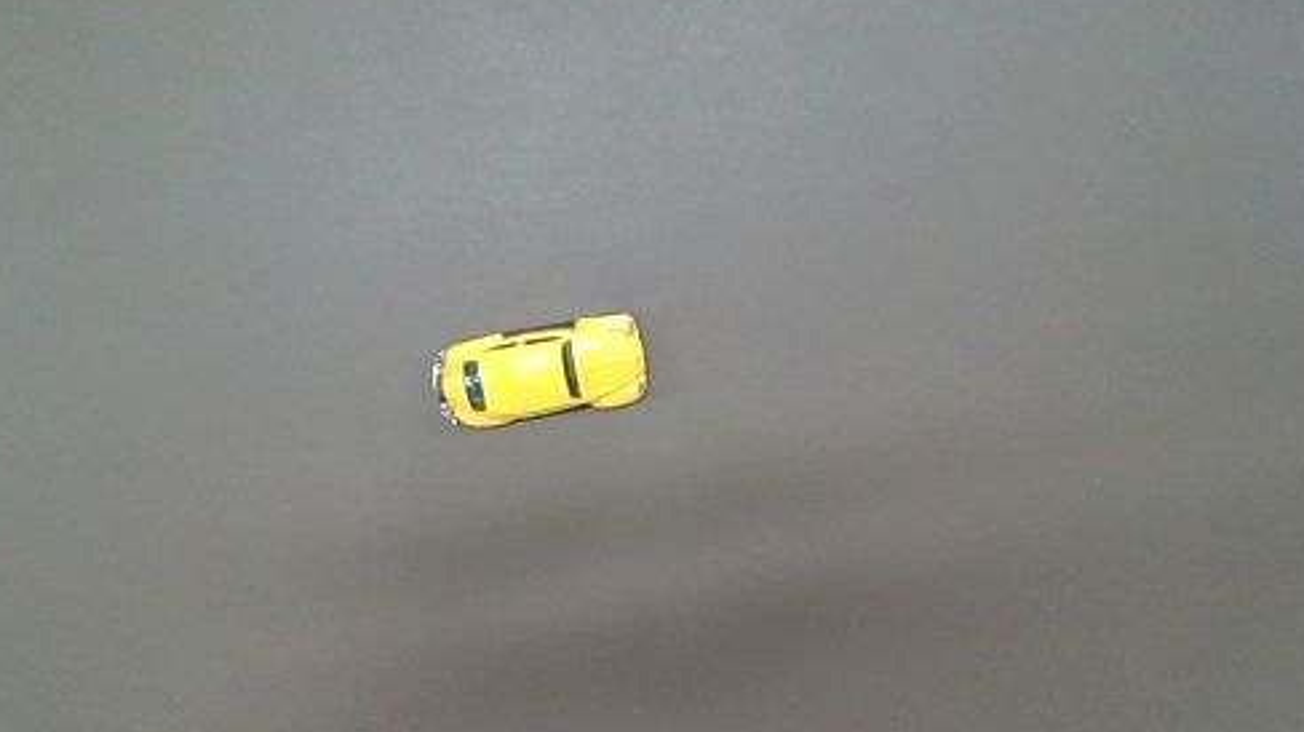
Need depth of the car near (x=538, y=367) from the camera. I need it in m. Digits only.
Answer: 0.519
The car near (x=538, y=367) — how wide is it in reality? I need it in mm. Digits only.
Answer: 43
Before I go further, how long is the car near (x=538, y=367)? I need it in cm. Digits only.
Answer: 10.8
